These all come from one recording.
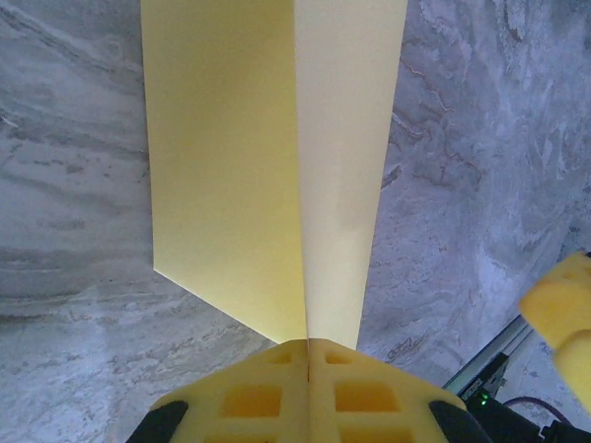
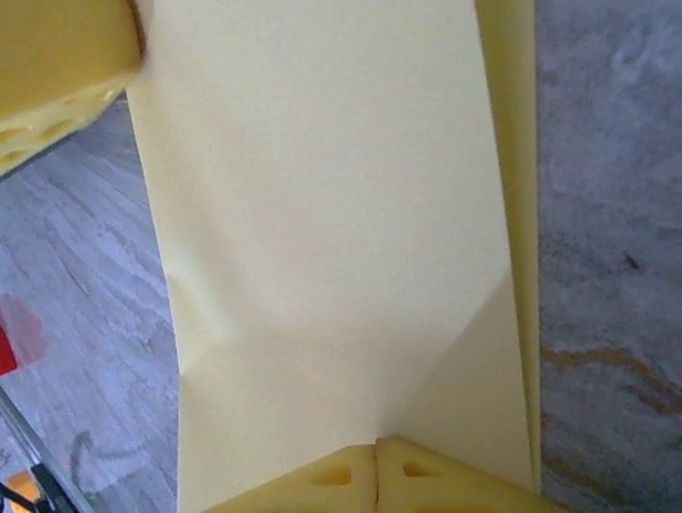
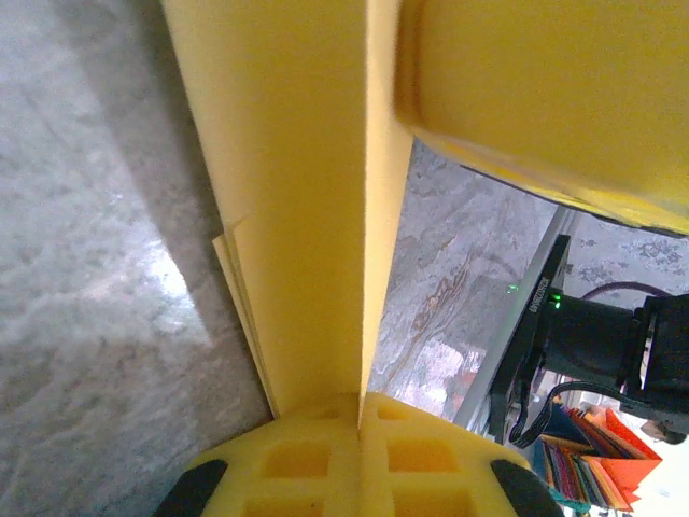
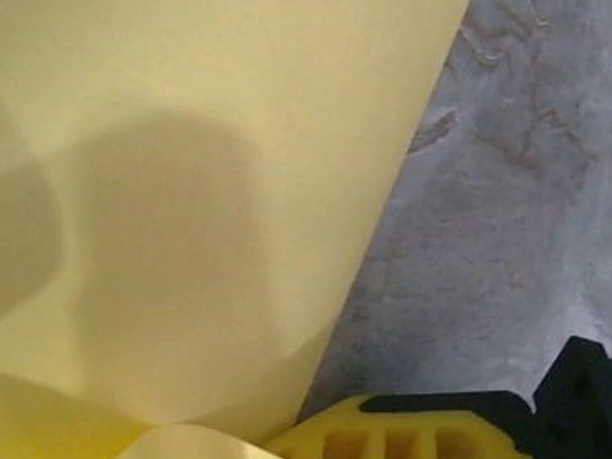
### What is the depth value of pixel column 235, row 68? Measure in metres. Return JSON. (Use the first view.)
{"estimate_m": 0.078}

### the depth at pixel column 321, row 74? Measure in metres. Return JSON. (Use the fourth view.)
{"estimate_m": 0.122}

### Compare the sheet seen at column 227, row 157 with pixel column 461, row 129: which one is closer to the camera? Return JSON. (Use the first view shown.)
{"estimate": "sheet seen at column 227, row 157"}

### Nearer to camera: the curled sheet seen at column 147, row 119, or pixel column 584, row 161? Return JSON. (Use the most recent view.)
{"estimate": "curled sheet seen at column 147, row 119"}

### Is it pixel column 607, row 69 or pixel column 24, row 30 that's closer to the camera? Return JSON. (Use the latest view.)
{"estimate": "pixel column 24, row 30"}

